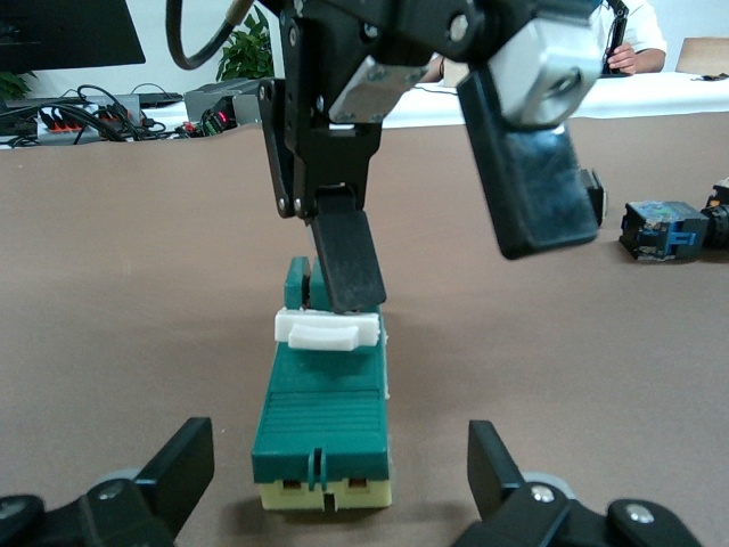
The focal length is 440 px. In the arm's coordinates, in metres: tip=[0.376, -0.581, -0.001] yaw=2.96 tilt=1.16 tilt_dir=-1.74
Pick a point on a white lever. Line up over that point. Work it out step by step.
White lever: at (328, 328)
Going straight down, the gripper lands at: (340, 445)
Offset right in the picture ≈ -0.002 m
Offset up in the picture ≈ 0.024 m
Picture right, in the arm's axes = (cos(yaw), sin(yaw)) = (cos(2.96), sin(2.96)) = (-0.984, 0.181)
Picture up, in the arm's axes = (-sin(yaw), cos(yaw)) = (-0.181, -0.984)
Move = offset right × picture right + offset up × picture up = -0.002 × (-0.984, 0.181) + 0.024 × (-0.181, -0.984) = (-0.002, -0.024) m
Target = tip + move = (0.376, -0.581) + (-0.002, -0.024) = (0.374, -0.605) m
Distance to move = √((-0.002)² + (-0.024)²) = 0.024 m
Lined up before the move (within 0.02 m)? 0.024 ≥ 0.02, so no
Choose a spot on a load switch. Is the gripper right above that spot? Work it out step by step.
Load switch: at (325, 399)
Going straight down, the gripper lands at: (340, 445)
Offset right in the picture ≈ -0.003 m
Offset up in the picture ≈ 0.001 m
Picture right, in the arm's axes = (cos(yaw), sin(yaw)) = (cos(2.96), sin(2.96)) = (-0.984, 0.181)
Picture up, in the arm's axes = (-sin(yaw), cos(yaw)) = (-0.181, -0.984)
Move = offset right × picture right + offset up × picture up = -0.003 × (-0.984, 0.181) + 0.001 × (-0.181, -0.984) = (0.003, -0.002) m
Target = tip + move = (0.376, -0.581) + (0.003, -0.002) = (0.379, -0.583) m
Distance to move = √(0.003² + (-0.002)²) = 0.004 m
Lined up (within 0.02 m)? 0.004 < 0.02, so yes
